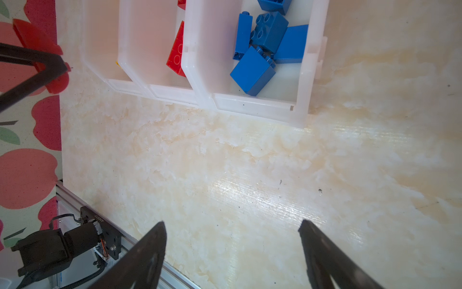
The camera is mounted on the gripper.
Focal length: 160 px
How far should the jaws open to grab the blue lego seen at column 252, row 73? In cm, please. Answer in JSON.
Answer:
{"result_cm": 4.0}
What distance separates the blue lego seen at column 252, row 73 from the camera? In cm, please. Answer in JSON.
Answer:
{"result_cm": 18.2}
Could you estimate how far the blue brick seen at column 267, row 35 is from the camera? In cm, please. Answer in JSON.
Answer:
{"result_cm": 17.0}
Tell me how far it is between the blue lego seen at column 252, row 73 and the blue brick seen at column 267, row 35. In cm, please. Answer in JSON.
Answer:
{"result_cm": 3.8}
